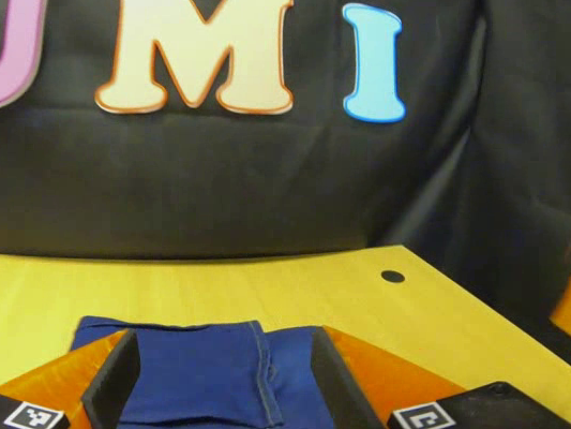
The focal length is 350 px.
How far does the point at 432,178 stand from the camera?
2.640ft

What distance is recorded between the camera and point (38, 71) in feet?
1.24

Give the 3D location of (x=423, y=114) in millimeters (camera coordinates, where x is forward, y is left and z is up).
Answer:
(704, -321, 247)

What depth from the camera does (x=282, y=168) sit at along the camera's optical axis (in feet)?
2.00

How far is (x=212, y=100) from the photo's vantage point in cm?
50.7

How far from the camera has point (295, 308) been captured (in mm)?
528

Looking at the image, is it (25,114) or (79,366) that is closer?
(79,366)

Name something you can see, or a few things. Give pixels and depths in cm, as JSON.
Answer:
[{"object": "dark blue denim jeans", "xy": [209, 388], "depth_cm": 30.4}]

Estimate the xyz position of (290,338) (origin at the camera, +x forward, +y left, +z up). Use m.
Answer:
(0.404, -0.011, -0.175)

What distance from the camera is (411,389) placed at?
3.69 inches

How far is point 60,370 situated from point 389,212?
2.518ft

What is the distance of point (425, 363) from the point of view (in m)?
0.42

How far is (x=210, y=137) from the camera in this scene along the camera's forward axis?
527mm

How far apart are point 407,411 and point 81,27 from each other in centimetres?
58.9

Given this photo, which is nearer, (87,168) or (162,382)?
(162,382)

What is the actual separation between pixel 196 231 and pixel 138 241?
4.20 inches

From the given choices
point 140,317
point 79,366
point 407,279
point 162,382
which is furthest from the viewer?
point 407,279

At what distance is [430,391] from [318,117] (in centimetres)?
57.2
